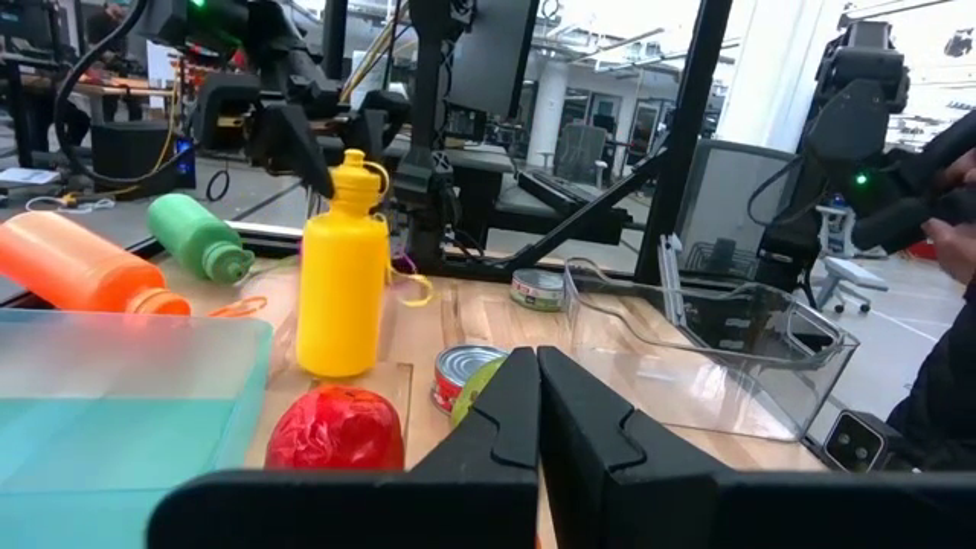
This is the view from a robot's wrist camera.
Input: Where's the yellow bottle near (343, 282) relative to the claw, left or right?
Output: left
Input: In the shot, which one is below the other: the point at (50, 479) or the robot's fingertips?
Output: the point at (50, 479)
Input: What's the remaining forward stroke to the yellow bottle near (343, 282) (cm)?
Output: 28.7
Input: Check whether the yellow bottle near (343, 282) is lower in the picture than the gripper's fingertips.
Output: no
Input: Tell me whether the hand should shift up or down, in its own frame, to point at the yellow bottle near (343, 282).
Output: down
